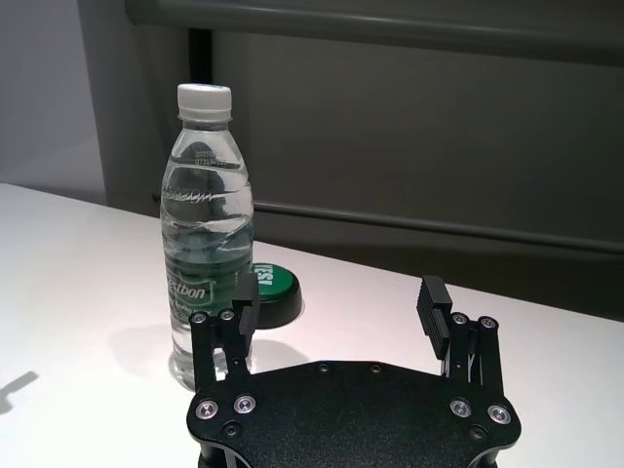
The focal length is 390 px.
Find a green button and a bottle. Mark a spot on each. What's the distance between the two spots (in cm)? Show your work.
Green button: at (274, 278), depth: about 39.1 cm
Bottle: at (207, 205), depth: about 22.5 cm
Difference across the image: about 6.4 cm
Depth difference = 39.1 - 22.5 = 16.6 cm
Total distance = sqrt(difference across the image^2 + depth difference^2) = sqrt(6.4^2 + 16.6^2) = 17.8 cm
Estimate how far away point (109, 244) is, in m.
0.522
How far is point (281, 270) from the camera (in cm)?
40.6
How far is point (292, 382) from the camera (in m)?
0.110
